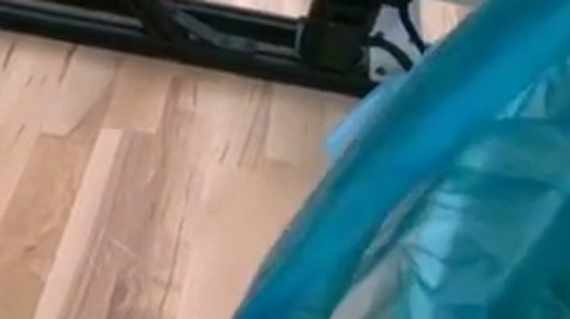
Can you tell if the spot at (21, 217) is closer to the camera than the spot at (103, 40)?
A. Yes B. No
A. Yes
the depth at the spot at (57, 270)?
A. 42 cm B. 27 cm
A. 42 cm
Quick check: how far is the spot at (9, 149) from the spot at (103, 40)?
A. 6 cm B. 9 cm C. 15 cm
C. 15 cm
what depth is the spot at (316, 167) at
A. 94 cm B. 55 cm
B. 55 cm
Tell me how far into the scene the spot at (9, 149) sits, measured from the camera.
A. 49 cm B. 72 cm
A. 49 cm
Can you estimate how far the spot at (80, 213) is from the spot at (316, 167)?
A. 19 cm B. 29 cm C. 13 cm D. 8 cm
A. 19 cm
